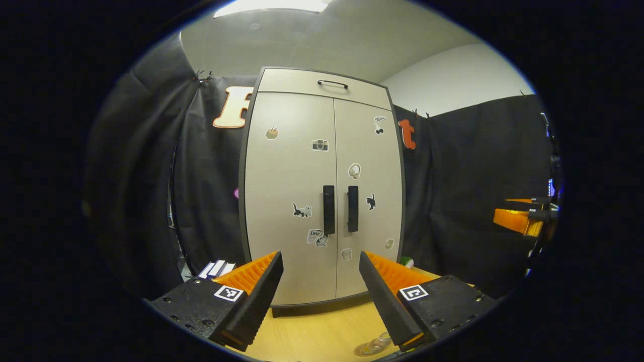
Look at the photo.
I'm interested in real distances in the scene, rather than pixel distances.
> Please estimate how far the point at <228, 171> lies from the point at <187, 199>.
273 mm
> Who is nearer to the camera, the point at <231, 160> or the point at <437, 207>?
the point at <231, 160>
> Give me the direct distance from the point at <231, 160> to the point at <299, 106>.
473 mm
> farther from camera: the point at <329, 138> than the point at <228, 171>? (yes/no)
no
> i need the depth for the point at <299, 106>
430 mm
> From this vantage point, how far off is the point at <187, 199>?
578 mm
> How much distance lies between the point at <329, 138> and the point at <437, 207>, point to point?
969 mm
